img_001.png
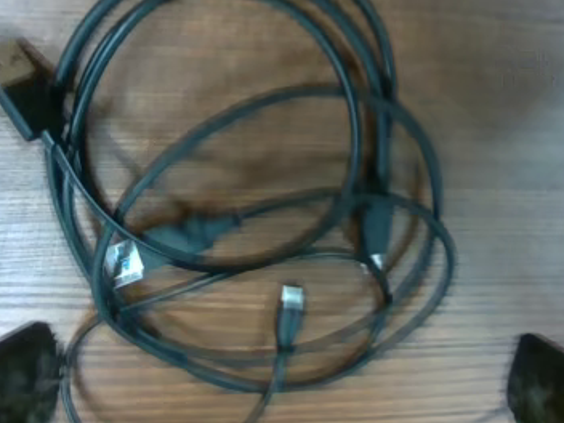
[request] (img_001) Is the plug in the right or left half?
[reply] Left.
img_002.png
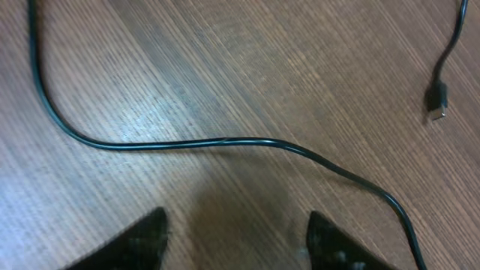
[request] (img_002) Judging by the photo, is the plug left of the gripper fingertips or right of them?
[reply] Right.
